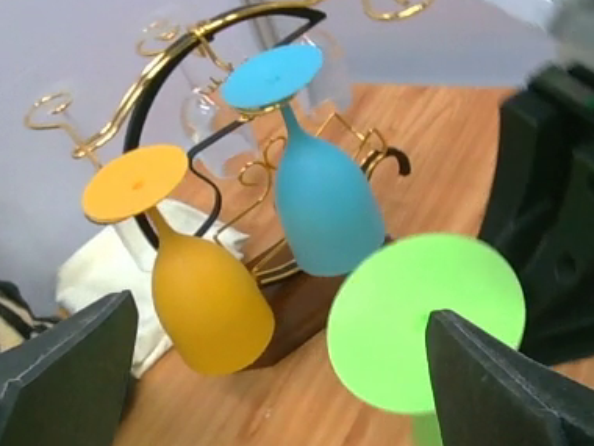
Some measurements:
What's the depth of the point at <308, 345> in this frame?
59.2 centimeters
So how far away from us is the point at <371, 385> in this picture?
21.9 centimeters
Determine whether the point at <85, 176> or the point at <347, 288> is closer to the camera.
The point at <347, 288>
